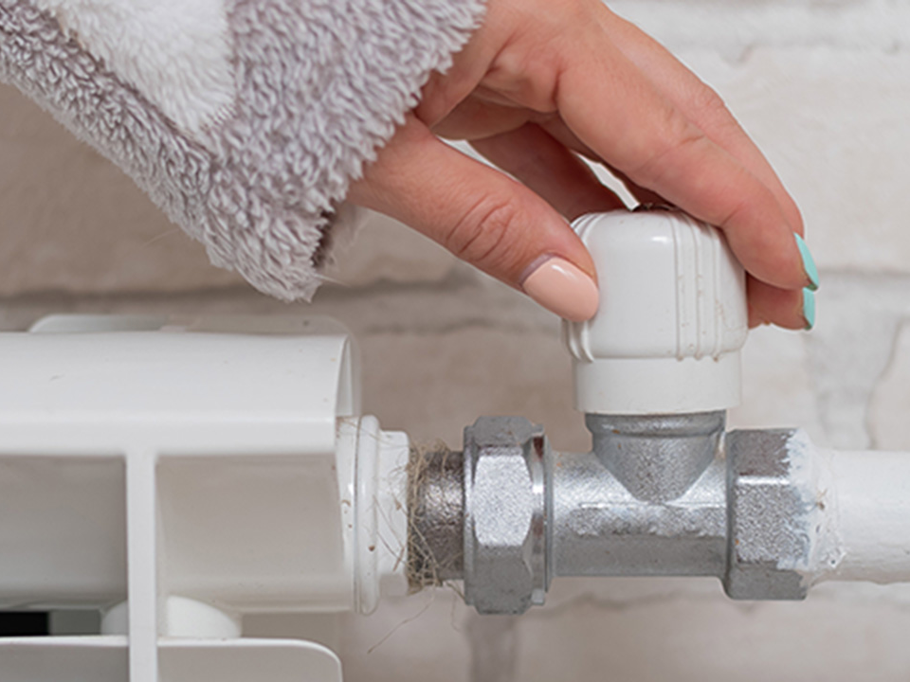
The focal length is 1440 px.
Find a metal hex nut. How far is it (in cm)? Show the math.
Pixel: (505, 516)
Endpoints: (505, 418), (505, 612)
Size in the image = 612 − 418 = 194 px
Physical size ≈ 3.9 cm
Depth = focal length × physical size ÷ size in the image = 1440 × 3.9 ÷ 194 = 28.9 cm
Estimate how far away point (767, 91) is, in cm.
39.7
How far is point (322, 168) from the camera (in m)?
0.274
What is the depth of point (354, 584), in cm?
30.2
